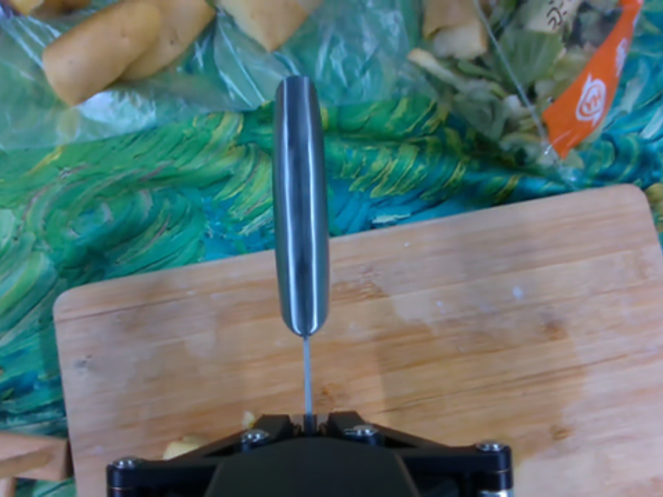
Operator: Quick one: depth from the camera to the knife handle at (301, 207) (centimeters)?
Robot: About 16.8 centimeters from the camera.
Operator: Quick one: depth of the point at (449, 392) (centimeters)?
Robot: About 33.3 centimeters from the camera.
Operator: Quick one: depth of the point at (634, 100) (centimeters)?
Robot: About 36.3 centimeters from the camera.
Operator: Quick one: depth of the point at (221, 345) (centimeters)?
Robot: About 33.4 centimeters from the camera.
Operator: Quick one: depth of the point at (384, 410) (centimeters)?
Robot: About 33.1 centimeters from the camera.
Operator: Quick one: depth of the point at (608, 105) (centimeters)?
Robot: About 33.3 centimeters from the camera.
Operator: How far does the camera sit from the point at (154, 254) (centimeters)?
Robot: I'd estimate 35.4 centimeters.
